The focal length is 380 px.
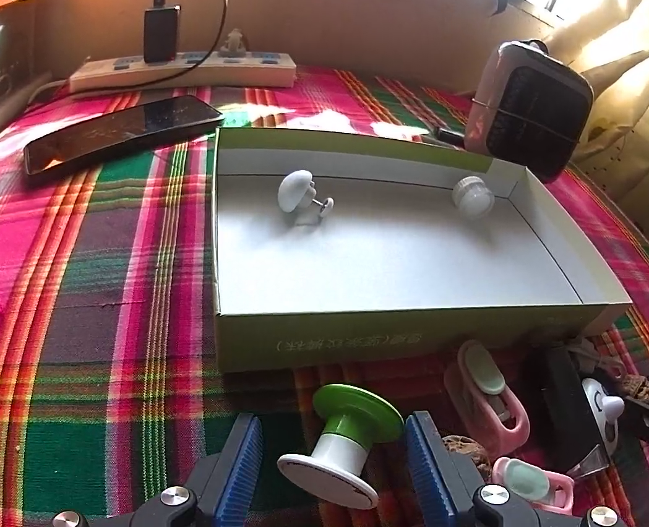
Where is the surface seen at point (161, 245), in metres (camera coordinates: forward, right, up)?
(0.186, -0.085, 0.012)

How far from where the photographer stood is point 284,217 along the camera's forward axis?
21.5 cm

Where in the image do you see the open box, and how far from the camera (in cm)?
(394, 330), 14.0 cm

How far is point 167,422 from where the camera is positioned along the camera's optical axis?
122 mm

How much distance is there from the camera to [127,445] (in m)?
0.11

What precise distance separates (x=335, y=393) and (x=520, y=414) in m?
0.08

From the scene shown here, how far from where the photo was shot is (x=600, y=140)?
21.11 inches

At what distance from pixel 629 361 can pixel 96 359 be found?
1.026ft

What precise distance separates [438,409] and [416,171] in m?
0.18

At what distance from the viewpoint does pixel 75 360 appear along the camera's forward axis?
0.13m

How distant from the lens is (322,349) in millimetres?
139

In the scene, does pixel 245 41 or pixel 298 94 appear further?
pixel 245 41

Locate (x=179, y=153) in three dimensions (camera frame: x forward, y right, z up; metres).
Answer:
(0.252, -0.103, 0.081)

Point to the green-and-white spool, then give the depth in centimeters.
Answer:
[340,446], 10.0 centimeters

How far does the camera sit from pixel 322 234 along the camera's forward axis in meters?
0.21

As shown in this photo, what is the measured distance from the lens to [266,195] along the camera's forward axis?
0.745 ft

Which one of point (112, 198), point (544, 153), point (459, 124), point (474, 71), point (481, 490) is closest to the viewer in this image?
point (481, 490)

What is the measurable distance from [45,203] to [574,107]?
1.424 feet

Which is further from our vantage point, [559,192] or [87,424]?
[559,192]
